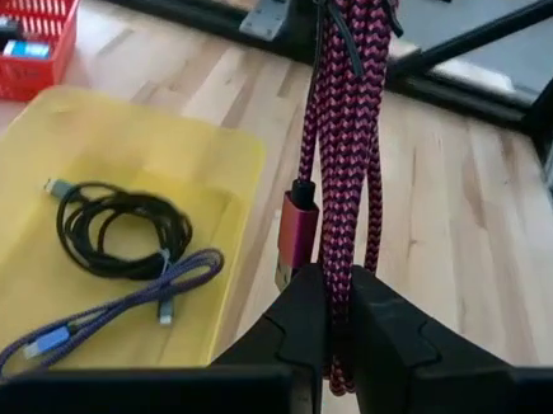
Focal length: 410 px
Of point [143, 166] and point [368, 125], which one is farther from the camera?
Point [143, 166].
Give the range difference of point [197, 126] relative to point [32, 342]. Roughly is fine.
13 centimeters.
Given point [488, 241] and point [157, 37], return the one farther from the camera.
Point [157, 37].
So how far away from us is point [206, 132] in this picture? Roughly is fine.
40 centimeters.
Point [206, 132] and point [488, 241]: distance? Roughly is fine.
31 centimeters.
